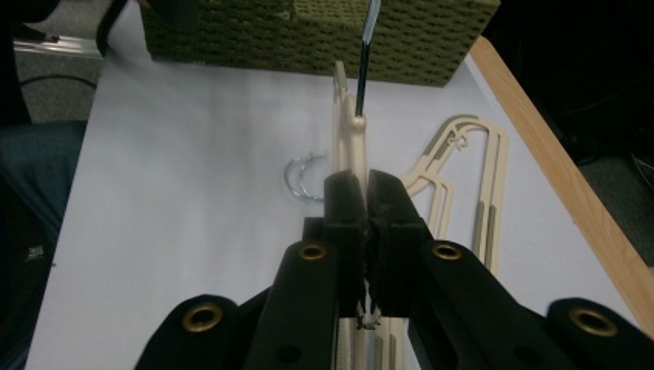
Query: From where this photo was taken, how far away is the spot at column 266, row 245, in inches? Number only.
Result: 11.0
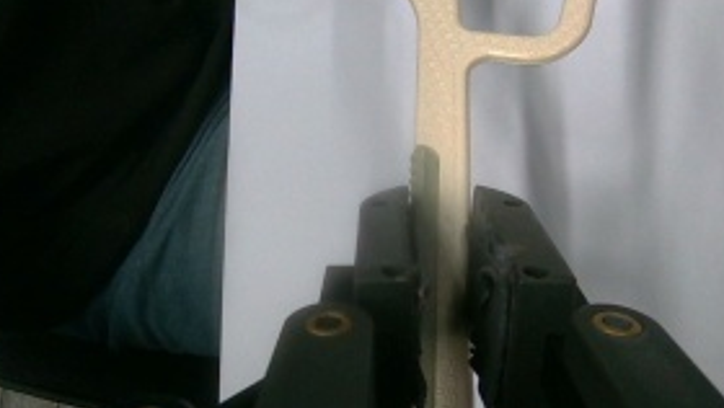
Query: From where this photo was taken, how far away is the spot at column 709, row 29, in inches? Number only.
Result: 6.3
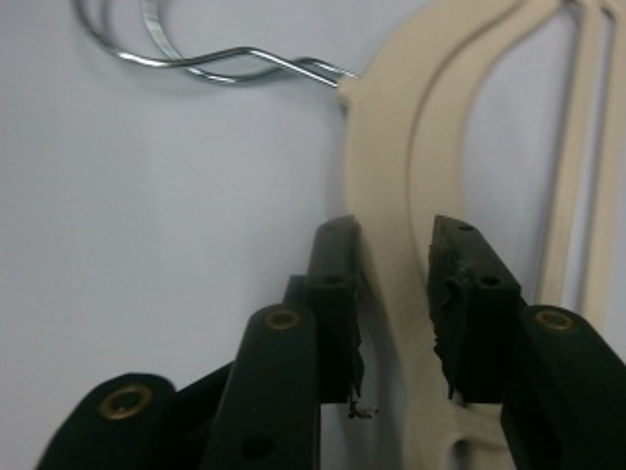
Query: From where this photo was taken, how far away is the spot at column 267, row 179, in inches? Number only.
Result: 4.6
